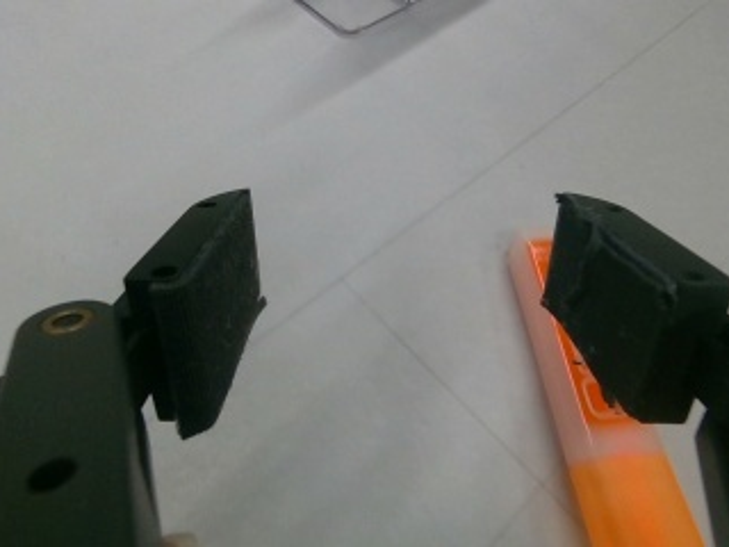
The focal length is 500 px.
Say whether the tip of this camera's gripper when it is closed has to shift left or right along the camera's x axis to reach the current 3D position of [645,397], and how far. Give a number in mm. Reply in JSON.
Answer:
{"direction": "right", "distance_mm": 41}

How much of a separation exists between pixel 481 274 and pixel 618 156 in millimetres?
93

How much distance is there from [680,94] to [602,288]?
0.207 meters

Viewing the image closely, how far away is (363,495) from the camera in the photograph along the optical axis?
14.3 centimetres

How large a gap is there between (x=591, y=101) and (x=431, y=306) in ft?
0.455

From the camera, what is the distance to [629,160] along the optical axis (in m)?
0.215

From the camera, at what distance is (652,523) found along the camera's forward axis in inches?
4.96

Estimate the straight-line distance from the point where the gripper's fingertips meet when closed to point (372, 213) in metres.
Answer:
0.087

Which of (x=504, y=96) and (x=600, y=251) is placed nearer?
(x=600, y=251)

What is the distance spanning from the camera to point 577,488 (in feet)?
0.460

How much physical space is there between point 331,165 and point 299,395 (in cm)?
9.6

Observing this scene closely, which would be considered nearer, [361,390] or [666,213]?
[361,390]

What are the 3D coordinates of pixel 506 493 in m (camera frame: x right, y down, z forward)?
(0.042, 0.065, 0.145)

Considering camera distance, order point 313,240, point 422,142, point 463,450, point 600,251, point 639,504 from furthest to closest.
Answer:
point 422,142
point 313,240
point 463,450
point 639,504
point 600,251

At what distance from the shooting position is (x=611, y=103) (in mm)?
233

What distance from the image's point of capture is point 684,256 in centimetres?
8.2

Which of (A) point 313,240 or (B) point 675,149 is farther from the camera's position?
(B) point 675,149

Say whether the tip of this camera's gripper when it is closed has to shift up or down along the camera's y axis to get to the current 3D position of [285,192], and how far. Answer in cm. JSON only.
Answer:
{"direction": "up", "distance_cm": 2.7}

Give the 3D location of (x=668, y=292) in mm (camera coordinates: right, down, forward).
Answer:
(47, 3, 75)

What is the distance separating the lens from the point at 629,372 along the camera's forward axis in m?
0.084

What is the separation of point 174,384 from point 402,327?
98 mm

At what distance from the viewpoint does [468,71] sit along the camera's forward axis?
0.779ft

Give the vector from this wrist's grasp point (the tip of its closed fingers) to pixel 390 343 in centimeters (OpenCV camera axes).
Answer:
(0.3, 2.8, 5.9)

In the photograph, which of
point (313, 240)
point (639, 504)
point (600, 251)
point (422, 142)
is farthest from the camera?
point (422, 142)

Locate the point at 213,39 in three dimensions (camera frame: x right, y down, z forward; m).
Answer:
(-0.073, -0.113, 0.239)

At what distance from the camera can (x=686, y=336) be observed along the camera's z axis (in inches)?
3.01

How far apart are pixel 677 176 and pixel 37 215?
0.852 ft
